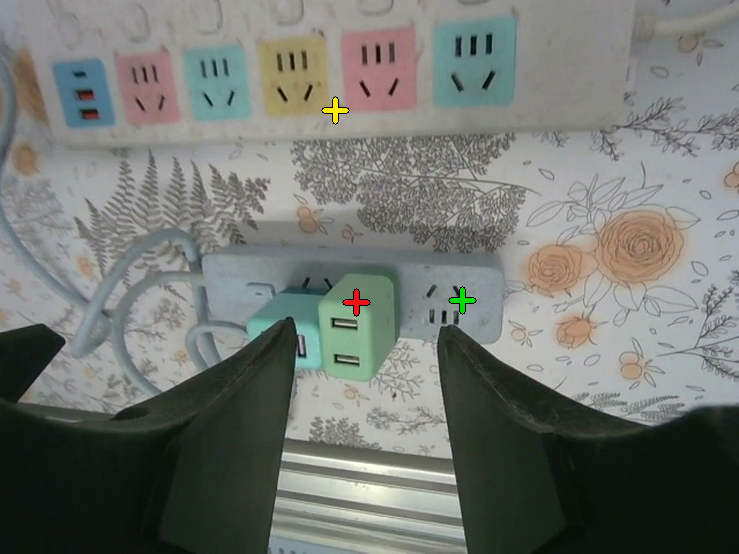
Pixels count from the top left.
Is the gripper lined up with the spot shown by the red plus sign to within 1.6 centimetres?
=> no
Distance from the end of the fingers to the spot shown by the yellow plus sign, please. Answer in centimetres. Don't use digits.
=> twelve centimetres
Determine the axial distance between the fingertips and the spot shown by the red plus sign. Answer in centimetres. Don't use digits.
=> three centimetres
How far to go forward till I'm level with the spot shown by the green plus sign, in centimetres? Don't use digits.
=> six centimetres
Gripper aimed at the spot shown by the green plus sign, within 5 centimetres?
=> no
